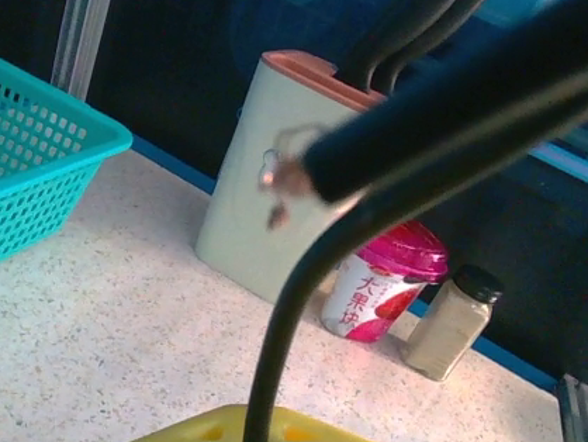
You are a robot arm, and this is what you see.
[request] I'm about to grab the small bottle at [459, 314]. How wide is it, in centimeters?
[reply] Around 4.6 cm across.
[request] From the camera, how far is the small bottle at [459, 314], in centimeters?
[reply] Estimated at 48.2 cm.
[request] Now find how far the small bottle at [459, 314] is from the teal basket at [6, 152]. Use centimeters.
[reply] The distance is about 43.3 cm.
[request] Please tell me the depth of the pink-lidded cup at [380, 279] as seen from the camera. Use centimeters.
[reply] The pink-lidded cup at [380, 279] sits about 47.6 cm away.
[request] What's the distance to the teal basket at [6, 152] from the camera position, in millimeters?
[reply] It's about 499 mm away.
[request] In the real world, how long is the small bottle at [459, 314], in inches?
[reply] 4.4 in end to end.
